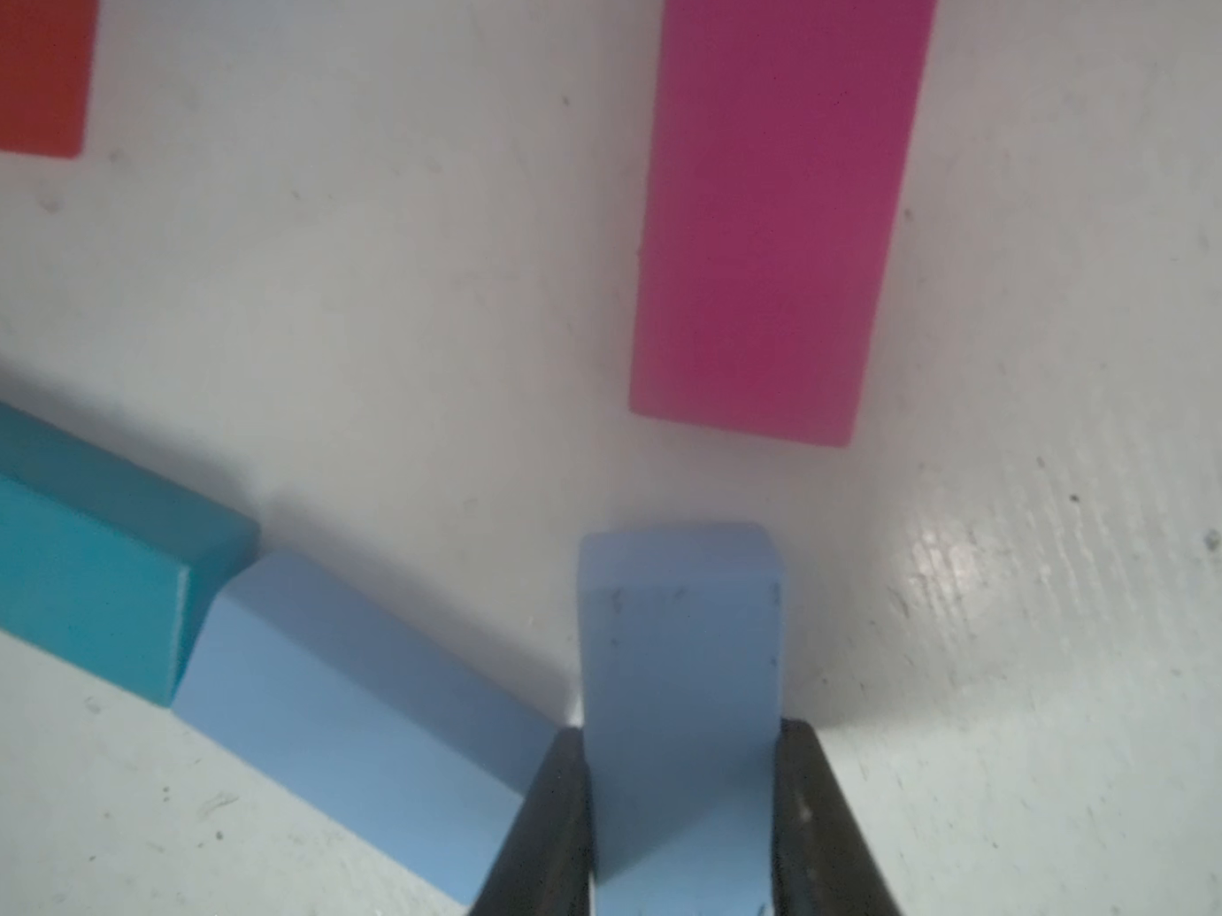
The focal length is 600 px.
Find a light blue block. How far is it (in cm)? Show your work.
Position in the image: (679, 589)
Edges: (584, 719), (780, 719)
Apparent size = 780 - 584 = 196 px
True size ≈ 2.5 cm
Depth = focal length · true size / apparent size = 600 · 2.5 / 196 = 7.7 cm
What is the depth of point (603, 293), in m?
0.083
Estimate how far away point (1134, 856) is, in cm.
9.4
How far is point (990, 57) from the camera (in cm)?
7.0
